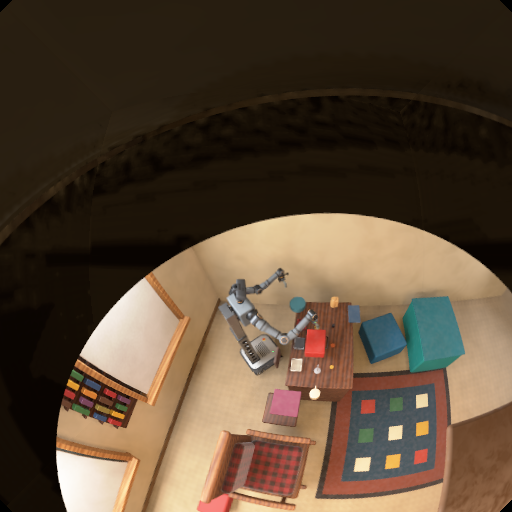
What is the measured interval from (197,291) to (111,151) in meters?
2.221

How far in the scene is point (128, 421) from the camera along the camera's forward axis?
4.821 feet

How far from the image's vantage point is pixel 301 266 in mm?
2721

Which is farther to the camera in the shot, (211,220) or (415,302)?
(415,302)

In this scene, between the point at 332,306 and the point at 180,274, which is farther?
the point at 180,274

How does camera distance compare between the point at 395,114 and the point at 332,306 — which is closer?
the point at 395,114

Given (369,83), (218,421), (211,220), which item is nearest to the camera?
(211,220)

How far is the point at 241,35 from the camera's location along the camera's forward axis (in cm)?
9.5

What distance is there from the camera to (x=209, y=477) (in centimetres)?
84.9

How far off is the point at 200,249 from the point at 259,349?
1.592 metres

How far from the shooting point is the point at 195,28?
2.65 inches

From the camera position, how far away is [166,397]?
214.2 centimetres

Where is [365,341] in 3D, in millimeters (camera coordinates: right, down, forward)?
(1455, 1136, 2416)

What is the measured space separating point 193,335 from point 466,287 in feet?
14.498

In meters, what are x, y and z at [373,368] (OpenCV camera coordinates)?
(1.552, 1.486, 2.242)

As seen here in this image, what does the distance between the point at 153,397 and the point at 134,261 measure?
8.305 ft

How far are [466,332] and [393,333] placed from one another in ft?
5.042

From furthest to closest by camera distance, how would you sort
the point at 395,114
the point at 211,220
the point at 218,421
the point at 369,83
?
the point at 218,421
the point at 369,83
the point at 395,114
the point at 211,220

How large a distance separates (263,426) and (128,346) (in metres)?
1.832

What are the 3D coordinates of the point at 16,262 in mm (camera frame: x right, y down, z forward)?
(-89, 2, 43)

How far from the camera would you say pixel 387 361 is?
2.243 metres

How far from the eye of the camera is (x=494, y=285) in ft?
6.497

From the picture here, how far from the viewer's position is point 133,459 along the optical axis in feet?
4.025
